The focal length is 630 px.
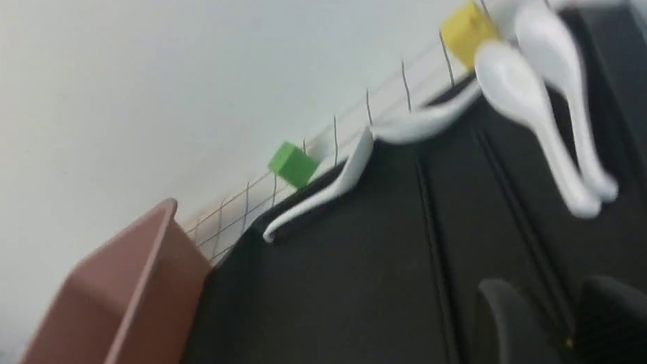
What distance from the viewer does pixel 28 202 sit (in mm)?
859

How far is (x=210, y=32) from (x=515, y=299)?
2.031ft

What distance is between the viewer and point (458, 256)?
1.381 ft

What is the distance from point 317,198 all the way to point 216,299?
0.15 m

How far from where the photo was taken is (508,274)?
15.19 inches

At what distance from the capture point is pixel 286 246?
577 mm

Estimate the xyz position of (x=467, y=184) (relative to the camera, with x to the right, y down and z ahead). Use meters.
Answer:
(0.101, 0.002, 0.452)

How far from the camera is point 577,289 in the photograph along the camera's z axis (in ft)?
1.14

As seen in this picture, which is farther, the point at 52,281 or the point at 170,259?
the point at 52,281

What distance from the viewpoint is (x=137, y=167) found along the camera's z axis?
2.645 ft

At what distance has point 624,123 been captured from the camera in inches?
13.78

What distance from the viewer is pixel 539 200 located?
401mm

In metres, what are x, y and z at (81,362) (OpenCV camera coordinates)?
(-0.282, 0.211, 0.722)

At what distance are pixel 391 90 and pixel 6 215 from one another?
589 millimetres

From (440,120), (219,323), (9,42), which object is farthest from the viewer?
(9,42)

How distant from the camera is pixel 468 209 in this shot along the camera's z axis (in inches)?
17.24

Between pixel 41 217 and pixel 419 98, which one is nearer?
pixel 419 98

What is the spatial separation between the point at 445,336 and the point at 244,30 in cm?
41.7

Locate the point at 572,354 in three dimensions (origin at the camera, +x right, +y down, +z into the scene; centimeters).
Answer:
(3.6, 2.5, 9.4)

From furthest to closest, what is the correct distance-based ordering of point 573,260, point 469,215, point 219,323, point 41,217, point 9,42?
point 41,217 > point 9,42 > point 219,323 > point 469,215 > point 573,260

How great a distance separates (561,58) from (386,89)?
0.26 meters

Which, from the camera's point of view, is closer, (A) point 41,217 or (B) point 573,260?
(B) point 573,260

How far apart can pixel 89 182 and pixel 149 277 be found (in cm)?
29.8
